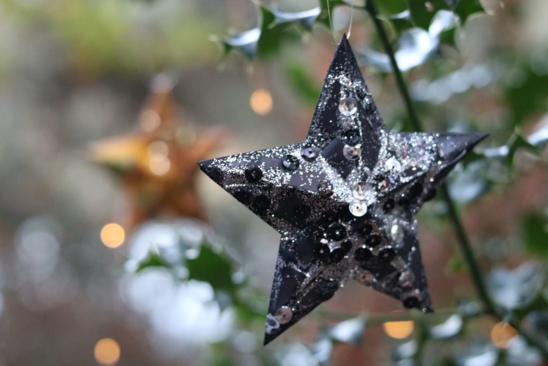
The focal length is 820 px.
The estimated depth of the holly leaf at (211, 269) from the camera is 37.5 cm.
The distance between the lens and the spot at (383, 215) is 30.8 cm.
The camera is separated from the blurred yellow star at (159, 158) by 48.5 cm.
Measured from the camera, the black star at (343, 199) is 30.4 cm away.
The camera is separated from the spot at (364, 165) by 30.6 cm.
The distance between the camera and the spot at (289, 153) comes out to 30.1 cm.
